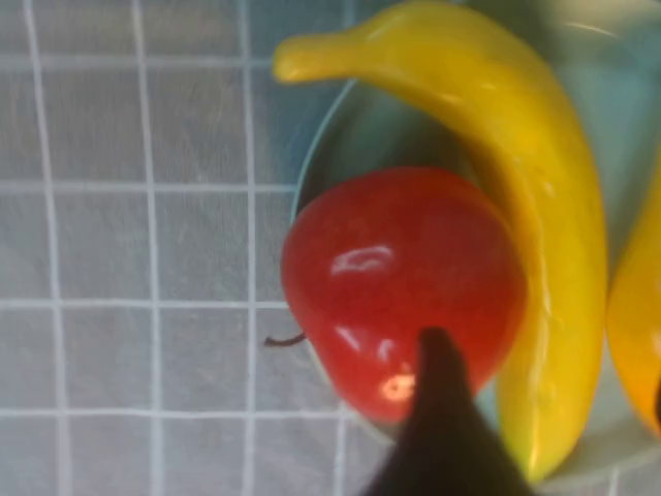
Let me know the depth of the point at 127,54. Give it in cm. -> 23.3 centimeters
How far does the point at 461,60 lie from the point of view of this shot? Give it in cm. -> 18.9 centimeters
I'd like the distance from the camera to the point at 97,312. Give it in cm. -> 25.5 centimeters
Say the depth of the point at 455,290. Give it in cm. -> 17.8 centimeters
I want to know how far the point at 324,132 is from the camera. Give it in cm. -> 23.4 centimeters
The point at 88,386 is how far from the camera? Give it in cm. -> 26.2 centimeters
